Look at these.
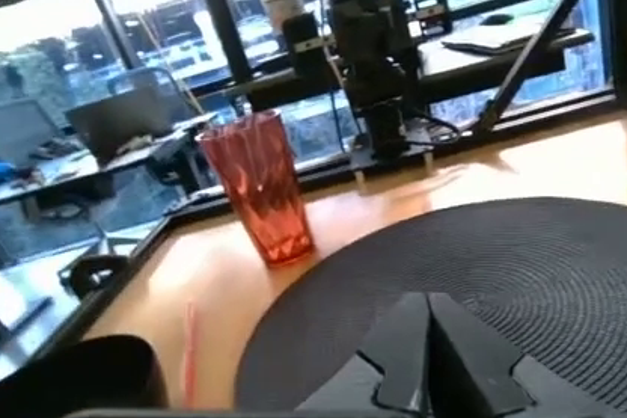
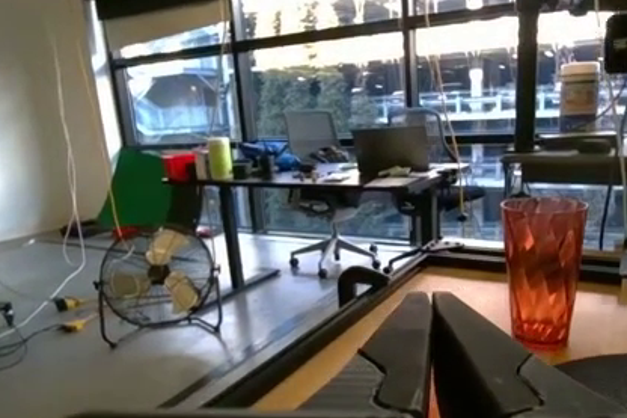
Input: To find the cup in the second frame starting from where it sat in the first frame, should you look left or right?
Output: Right.
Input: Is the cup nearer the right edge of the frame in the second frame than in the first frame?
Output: Yes.
